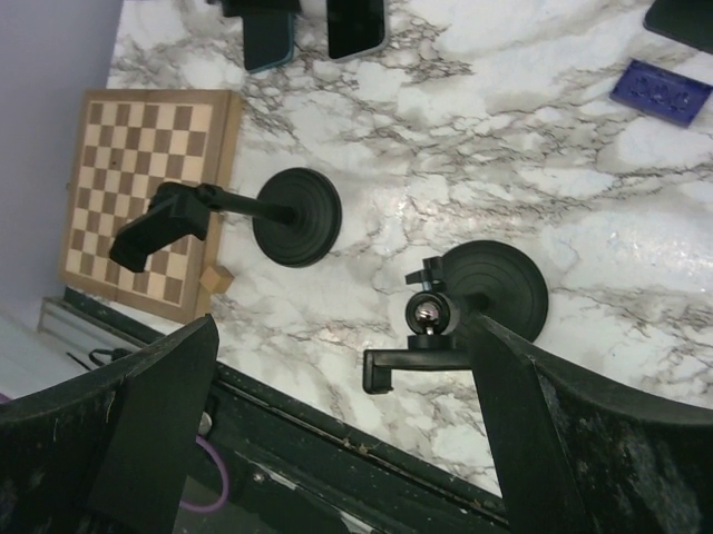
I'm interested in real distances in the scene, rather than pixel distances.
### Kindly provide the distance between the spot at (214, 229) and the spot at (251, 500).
32.8 cm

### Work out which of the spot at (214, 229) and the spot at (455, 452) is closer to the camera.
the spot at (455, 452)

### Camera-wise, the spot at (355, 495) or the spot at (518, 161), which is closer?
the spot at (518, 161)

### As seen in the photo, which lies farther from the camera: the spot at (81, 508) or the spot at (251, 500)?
the spot at (251, 500)

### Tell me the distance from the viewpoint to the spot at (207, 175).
52.8 cm

